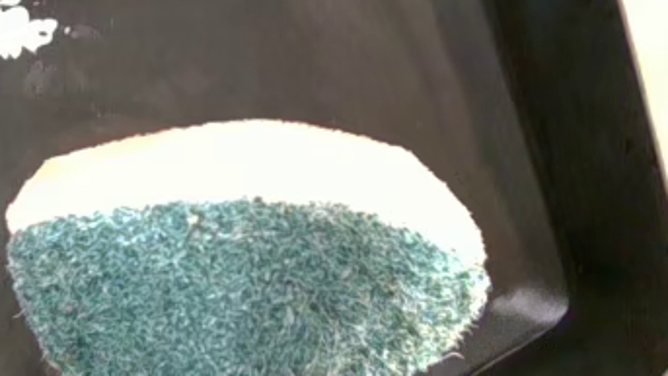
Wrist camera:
<question>Does pixel (631, 240) fall at a range of less than 10 cm from the camera?
(A) No
(B) Yes</question>
<answer>A</answer>
<question>How much more depth does pixel (519, 291) have than pixel (277, 18)?
(A) 4 cm
(B) 15 cm
(C) 8 cm
(D) 27 cm</question>
<answer>A</answer>
<question>For this image, determine the depth of pixel (602, 263).
(A) 47 cm
(B) 22 cm</question>
<answer>B</answer>
<question>I want to know how far pixel (507, 63) is from the camera.
(A) 13 cm
(B) 22 cm</question>
<answer>B</answer>
<question>Quick sanity check: pixel (548, 104) more than 15 cm out from the camera?
(A) Yes
(B) No</question>
<answer>A</answer>
